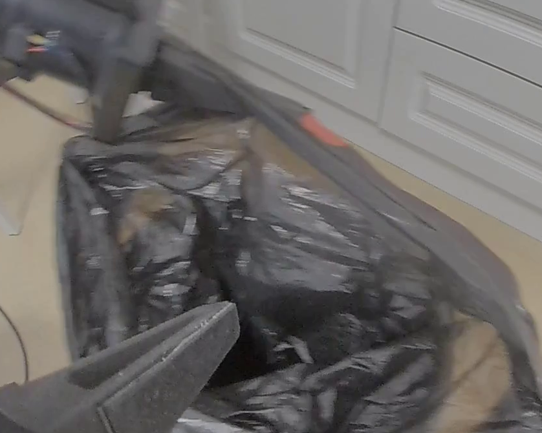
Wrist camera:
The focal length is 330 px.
Operator: camera to pixel 299,61 distance pls
I need it in centimeters.
Robot: 57.0 cm
Operator: closest to cam between pixel 535,102 and pixel 158,332?
Robot: pixel 158,332
Operator: From where the camera stands, is pixel 244,46 or pixel 141,349 closer?
Robot: pixel 141,349
Operator: Tell me whether pixel 326,13 is closer to the camera than pixel 517,31. Write 1 for yes and 0 for no.
Robot: 0
